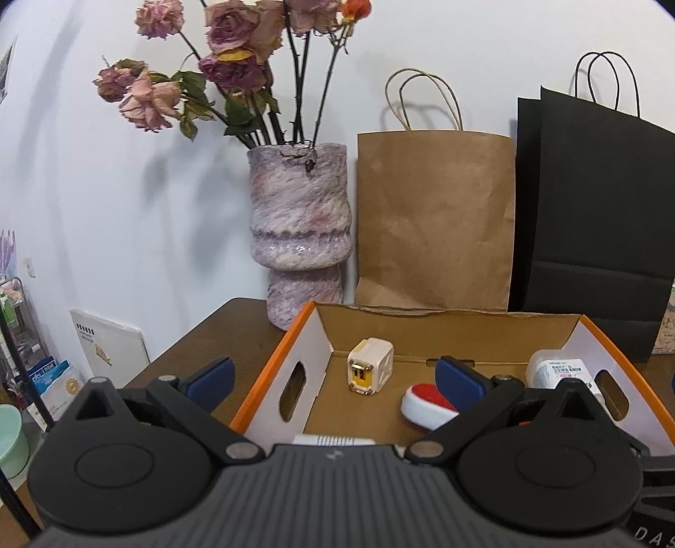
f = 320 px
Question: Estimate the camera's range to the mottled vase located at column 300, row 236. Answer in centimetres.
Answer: Close to 35.3 cm.

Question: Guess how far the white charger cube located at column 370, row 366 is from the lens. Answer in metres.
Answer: 0.285 m, roughly.

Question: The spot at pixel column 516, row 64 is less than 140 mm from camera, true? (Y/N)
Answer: N.

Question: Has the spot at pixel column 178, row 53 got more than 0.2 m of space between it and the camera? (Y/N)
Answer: Y.

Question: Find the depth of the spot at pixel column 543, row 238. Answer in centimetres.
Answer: 29.0 cm, roughly.

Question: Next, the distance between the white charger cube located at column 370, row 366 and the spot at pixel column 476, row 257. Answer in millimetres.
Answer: That's roughly 186 mm.

